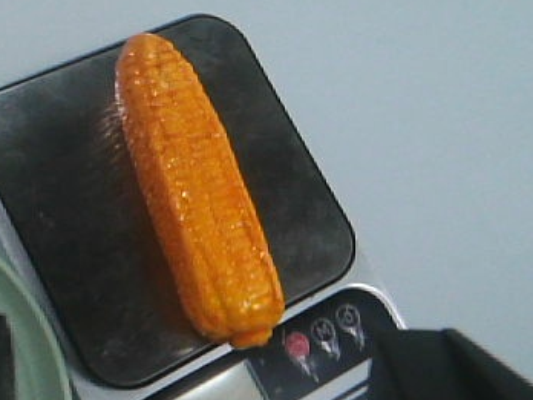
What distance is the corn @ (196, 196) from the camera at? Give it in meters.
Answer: About 0.294 meters.
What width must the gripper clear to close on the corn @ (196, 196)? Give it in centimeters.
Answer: About 4.1 centimeters.
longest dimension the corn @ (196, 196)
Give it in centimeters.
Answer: About 13.5 centimeters.
